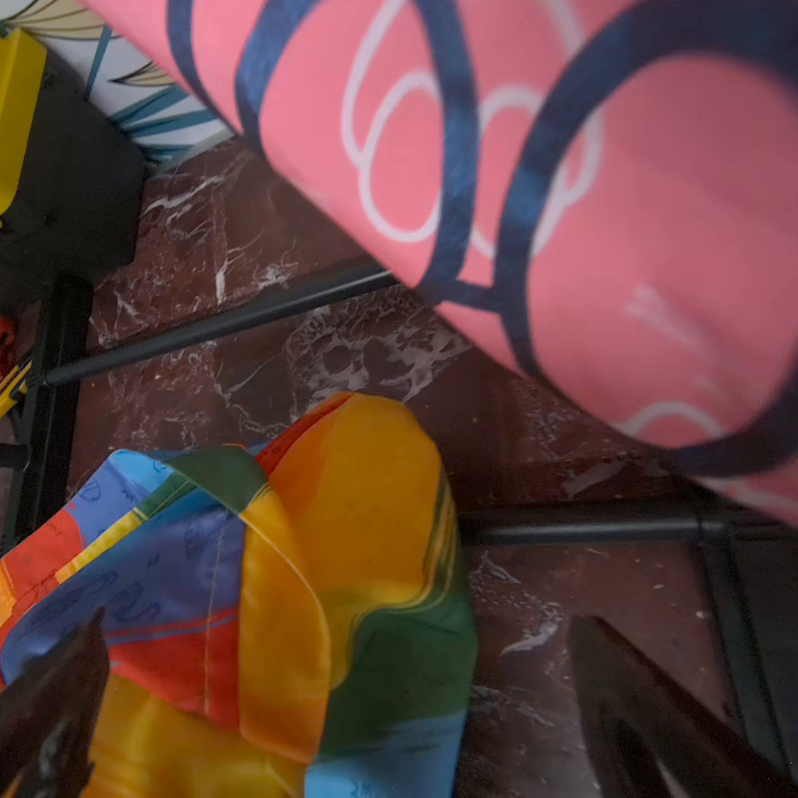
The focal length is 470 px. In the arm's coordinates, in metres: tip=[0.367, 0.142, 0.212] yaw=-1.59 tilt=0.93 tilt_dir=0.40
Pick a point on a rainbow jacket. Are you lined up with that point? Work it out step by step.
Rainbow jacket: pixel (230, 585)
Where the gripper would land if lowered straight down: (451, 611)
Gap right in the image ≈ -0.043 m
Gap up in the image ≈ 0.008 m
Image right, in the arm's axes = (cos(yaw), sin(yaw)) = (cos(-1.59), sin(-1.59)) = (-0.019, -1.000)
Image up, in the arm's axes = (-sin(yaw), cos(yaw)) = (1.000, -0.019)
Move = gap right × image right + gap up × image up = -0.043 × (-0.019, -1.000) + 0.008 × (1.000, -0.019) = (0.009, 0.043) m
Target = tip + move = (0.367, 0.142) + (0.009, 0.043) = (0.376, 0.185) m
Distance to move = √(0.009² + 0.043²) = 0.044 m
Lined up (within 0.02 m)? 0.044 ≥ 0.02, so no
